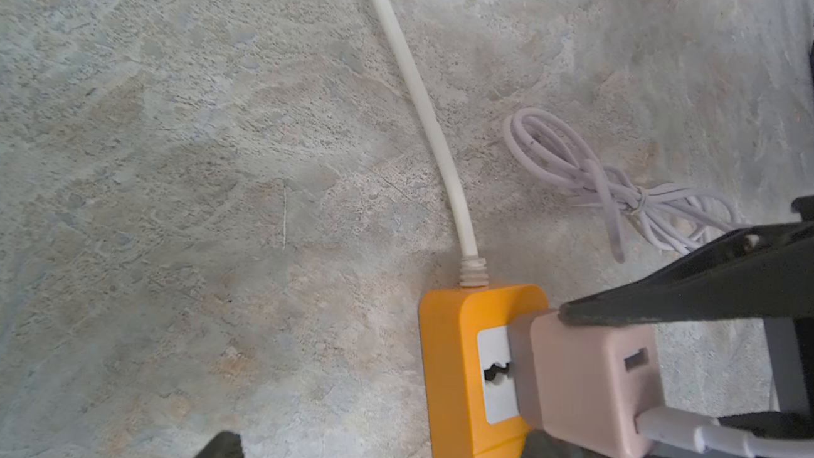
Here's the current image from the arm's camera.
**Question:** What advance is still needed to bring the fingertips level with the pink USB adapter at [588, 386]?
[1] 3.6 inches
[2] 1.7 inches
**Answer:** 2

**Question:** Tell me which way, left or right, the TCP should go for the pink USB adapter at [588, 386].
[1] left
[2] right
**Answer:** 2

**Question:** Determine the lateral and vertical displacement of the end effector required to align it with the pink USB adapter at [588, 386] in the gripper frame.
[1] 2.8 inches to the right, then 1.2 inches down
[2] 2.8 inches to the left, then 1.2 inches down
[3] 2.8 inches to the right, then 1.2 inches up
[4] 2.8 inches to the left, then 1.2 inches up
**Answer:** 1

